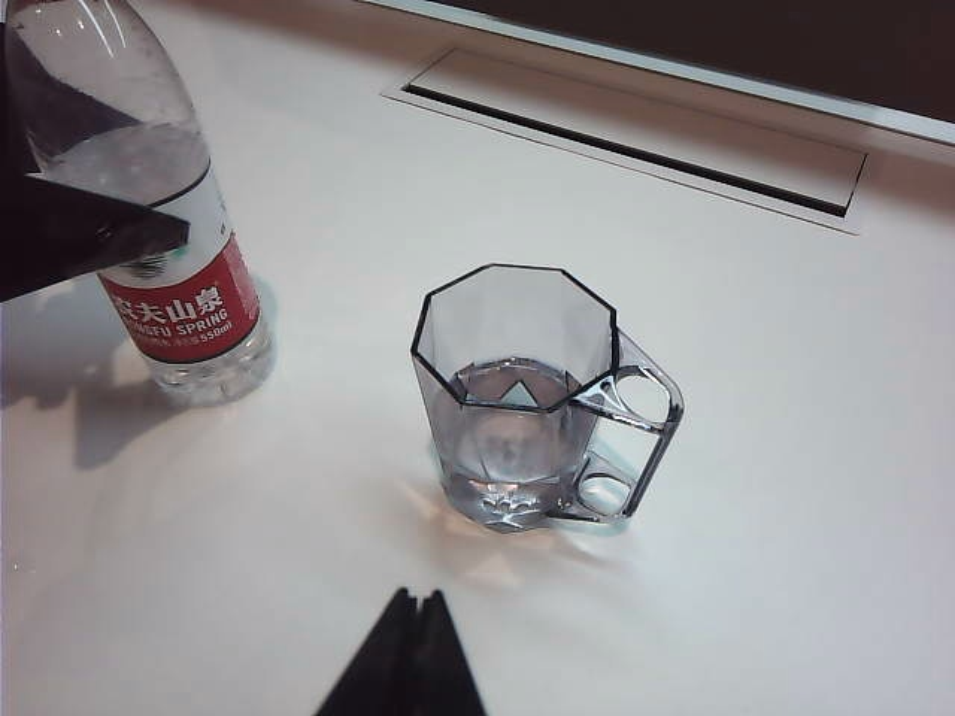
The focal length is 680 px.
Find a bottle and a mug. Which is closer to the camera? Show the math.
Bottle: pixel (105, 105), depth ≈ 24.4 cm
Mug: pixel (523, 354), depth ≈ 31.0 cm
Compare the depths: 24.4 < 31.0
Answer: bottle
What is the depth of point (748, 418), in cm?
35.6
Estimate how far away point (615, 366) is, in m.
0.245
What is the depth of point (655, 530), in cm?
31.3
